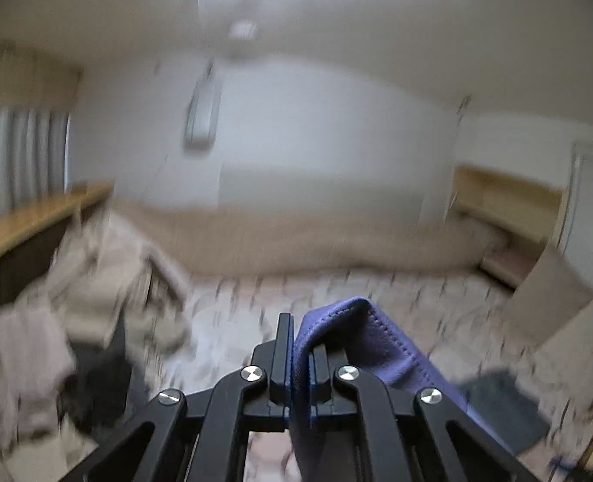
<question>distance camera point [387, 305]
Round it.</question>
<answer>39 inches.</answer>
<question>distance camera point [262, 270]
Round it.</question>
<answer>42 inches.</answer>
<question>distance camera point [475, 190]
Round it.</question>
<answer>59 inches.</answer>
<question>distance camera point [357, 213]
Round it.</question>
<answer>56 inches.</answer>
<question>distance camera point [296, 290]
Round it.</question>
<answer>41 inches.</answer>
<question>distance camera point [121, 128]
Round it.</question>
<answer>39 inches.</answer>
